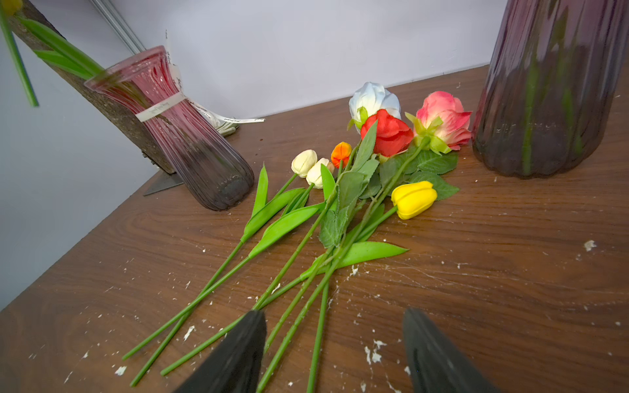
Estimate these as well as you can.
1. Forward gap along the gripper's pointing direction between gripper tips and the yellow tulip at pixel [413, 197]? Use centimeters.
14.1 cm.
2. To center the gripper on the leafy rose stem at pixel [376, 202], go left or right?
Right.
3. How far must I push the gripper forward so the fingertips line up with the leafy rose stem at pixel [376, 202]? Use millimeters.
159 mm.
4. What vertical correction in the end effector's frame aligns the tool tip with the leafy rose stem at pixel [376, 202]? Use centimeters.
Down by 2.9 cm.
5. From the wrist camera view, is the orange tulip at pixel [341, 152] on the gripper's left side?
No.
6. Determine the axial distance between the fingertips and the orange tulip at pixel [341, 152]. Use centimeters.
25.8 cm.
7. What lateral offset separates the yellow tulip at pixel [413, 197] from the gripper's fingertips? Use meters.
Right by 0.091 m.
